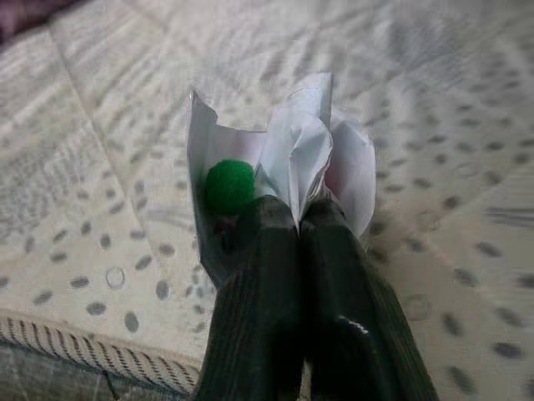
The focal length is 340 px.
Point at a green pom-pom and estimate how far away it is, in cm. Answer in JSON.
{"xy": [229, 185], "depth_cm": 10.2}
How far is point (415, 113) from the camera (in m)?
0.210
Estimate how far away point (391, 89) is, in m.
0.230
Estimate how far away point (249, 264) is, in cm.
6.5
